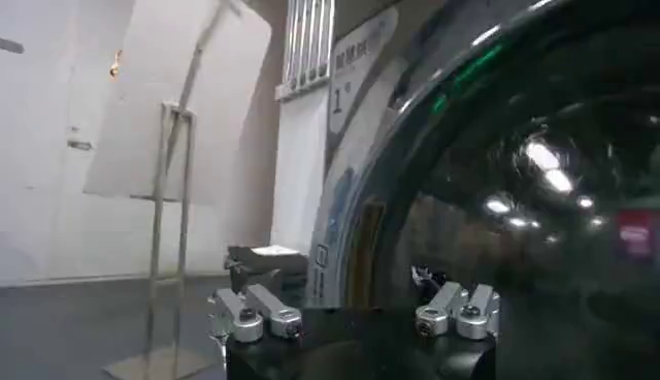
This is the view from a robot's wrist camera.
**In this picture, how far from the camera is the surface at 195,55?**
1.51 meters

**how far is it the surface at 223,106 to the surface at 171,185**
0.46 meters

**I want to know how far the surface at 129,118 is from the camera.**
1.32 meters

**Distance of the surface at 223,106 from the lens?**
1.66 meters

